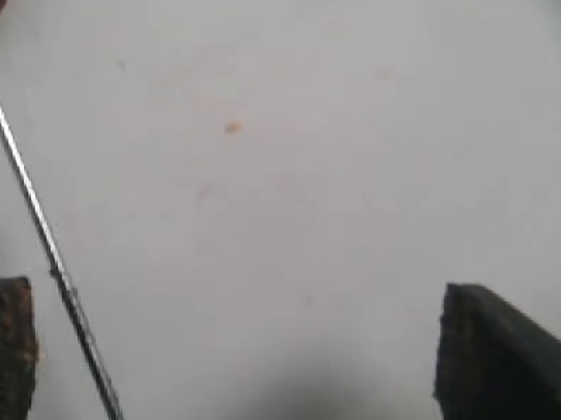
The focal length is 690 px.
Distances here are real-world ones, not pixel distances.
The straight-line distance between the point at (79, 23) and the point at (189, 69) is 1.0 in.
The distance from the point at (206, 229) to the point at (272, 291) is 0.7 in.
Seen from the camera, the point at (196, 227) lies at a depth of 5.6 in.
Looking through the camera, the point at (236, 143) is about 5.6 in away.
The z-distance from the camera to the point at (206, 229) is 5.6 in.
